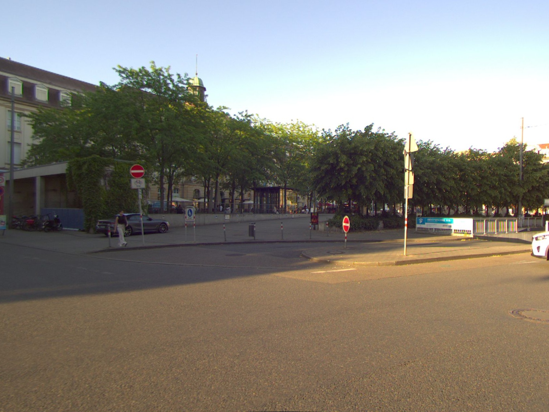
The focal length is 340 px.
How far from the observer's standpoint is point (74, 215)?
2491cm

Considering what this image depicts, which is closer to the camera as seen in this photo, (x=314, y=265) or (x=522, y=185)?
(x=314, y=265)

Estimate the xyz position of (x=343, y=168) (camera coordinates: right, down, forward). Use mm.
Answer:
(4548, -2359, 22048)

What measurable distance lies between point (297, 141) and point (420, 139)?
60.2ft

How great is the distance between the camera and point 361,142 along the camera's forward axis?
910 inches

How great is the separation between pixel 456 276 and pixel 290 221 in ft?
81.9

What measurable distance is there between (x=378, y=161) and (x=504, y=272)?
1617 centimetres

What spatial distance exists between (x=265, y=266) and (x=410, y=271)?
4.13 meters

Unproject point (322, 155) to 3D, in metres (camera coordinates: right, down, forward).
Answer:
(3.23, -3.25, 22.45)

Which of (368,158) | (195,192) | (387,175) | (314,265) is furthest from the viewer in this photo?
(195,192)

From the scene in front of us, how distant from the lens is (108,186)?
79.2 ft

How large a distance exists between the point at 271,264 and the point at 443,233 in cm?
1451

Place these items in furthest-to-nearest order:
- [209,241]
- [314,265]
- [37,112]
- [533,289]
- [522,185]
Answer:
[37,112] → [522,185] → [209,241] → [314,265] → [533,289]

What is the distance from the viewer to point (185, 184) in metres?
75.7

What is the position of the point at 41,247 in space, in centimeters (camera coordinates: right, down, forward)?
(-1025, 176, 1519)

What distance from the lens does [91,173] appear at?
23160 millimetres

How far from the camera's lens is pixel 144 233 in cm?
2159

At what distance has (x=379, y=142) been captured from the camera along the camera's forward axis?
24756mm

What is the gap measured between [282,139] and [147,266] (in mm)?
35669

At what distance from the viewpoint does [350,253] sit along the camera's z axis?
11574mm

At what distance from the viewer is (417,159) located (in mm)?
28865

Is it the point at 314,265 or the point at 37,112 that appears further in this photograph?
the point at 37,112
